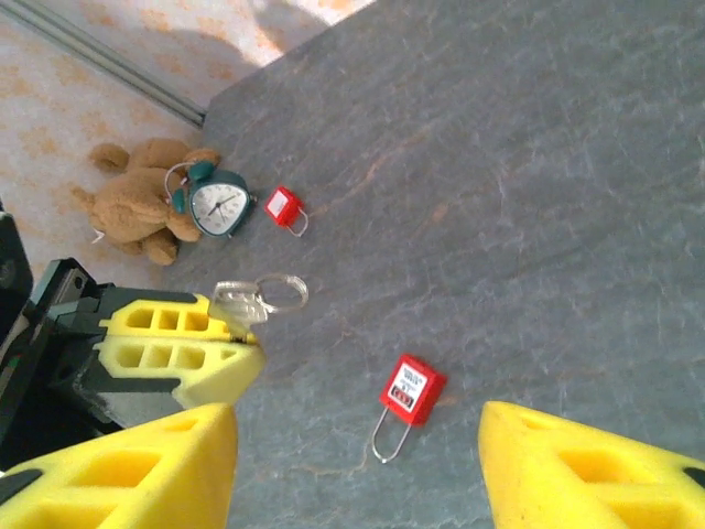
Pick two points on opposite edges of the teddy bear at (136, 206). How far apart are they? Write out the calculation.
Actual span ~ 20.5 cm
Opposite edges: (125, 252), (155, 138)
Apparent span = sqrt((155 - 125)**2 + (252 - 138)**2) = 118 px
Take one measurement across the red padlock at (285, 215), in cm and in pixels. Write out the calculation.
Actual span ~ 4.1 cm
Opposite edges: (277, 224), (300, 200)
Apparent span = sqrt((300 - 277)**2 + (224 - 200)**2) = 33 px
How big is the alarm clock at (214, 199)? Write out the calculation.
Actual span ~ 8.6 cm
Opposite edges: (188, 182), (244, 218)
Apparent span = sqrt((244 - 188)**2 + (218 - 182)**2) = 67 px
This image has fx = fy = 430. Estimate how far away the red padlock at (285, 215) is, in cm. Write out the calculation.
Distance = focal length * actual span / apparent span = 430 * 4.1 / 33 = 53.4 cm
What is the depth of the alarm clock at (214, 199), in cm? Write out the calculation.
Distance = focal length * actual span / apparent span = 430 * 8.6 / 67 = 55.2 cm
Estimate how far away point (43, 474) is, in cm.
6.3
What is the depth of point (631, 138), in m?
0.32
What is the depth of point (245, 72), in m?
0.77
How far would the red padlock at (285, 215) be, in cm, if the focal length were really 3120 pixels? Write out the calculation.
Distance = focal length * actual span / apparent span = 3120 * 4.1 / 33 = 387.6 cm
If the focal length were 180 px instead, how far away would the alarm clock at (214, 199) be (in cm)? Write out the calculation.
Distance = focal length * actual span / apparent span = 180 * 8.6 / 67 = 23.1 cm
